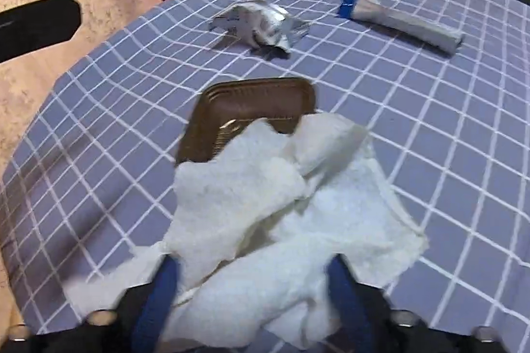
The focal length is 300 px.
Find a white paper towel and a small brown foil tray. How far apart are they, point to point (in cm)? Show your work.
White paper towel: pixel (264, 214), depth: about 11.1 cm
Small brown foil tray: pixel (224, 110), depth: about 18.0 cm
Offset in the image plane: about 6.2 cm
Depth offset = 18.0 - 11.1 = 6.9 cm
Straight-line distance = sqrt(offset in the image plane^2 + depth offset^2) = sqrt(6.2^2 + 6.9^2) = 9.3 cm
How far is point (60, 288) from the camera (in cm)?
14.9
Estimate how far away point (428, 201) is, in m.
0.13
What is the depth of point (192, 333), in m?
0.10
